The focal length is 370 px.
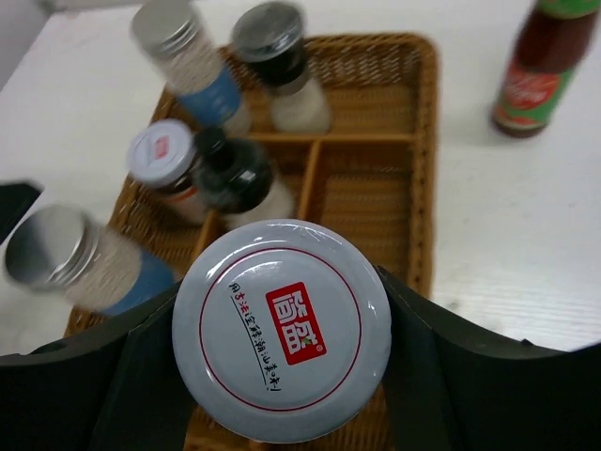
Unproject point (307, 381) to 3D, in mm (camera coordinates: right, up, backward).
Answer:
(1, -40, -95)

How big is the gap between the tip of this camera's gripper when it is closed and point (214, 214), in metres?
0.20

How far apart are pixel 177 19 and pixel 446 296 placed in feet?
1.05

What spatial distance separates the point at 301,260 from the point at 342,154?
0.866ft

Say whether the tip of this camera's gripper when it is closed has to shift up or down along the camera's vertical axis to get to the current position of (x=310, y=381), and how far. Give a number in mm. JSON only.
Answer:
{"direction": "down", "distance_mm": 20}

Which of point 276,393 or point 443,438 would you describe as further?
point 276,393

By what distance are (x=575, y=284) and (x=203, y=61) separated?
36.3 cm

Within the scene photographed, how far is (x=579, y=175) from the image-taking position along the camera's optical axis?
0.33 meters

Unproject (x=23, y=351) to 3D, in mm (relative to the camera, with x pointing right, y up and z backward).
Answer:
(-298, -131, -389)

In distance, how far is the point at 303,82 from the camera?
32.7cm

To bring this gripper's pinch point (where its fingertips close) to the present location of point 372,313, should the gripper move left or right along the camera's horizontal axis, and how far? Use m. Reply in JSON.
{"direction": "right", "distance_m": 0.024}

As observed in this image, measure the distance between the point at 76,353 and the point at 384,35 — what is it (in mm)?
390

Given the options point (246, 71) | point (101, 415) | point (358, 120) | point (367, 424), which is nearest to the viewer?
point (101, 415)

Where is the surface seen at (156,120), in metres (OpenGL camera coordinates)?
(-0.157, 0.116, -0.395)

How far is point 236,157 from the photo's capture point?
0.26 metres

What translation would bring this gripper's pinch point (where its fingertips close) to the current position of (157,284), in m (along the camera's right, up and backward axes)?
(-0.113, -0.026, -0.150)

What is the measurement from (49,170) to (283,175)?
0.34m

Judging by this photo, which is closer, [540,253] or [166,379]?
[166,379]

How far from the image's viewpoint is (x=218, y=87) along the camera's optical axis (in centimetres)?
35.4

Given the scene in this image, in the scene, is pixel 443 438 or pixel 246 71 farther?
pixel 246 71

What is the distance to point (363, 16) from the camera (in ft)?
1.56

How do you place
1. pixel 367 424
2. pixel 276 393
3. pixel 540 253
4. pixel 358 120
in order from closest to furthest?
pixel 276 393 < pixel 367 424 < pixel 540 253 < pixel 358 120

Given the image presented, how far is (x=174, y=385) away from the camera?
10.2 centimetres

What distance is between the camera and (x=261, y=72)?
30.1 cm

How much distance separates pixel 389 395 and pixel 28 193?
0.891 feet

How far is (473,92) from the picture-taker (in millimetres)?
387

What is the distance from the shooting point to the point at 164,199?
0.34 m
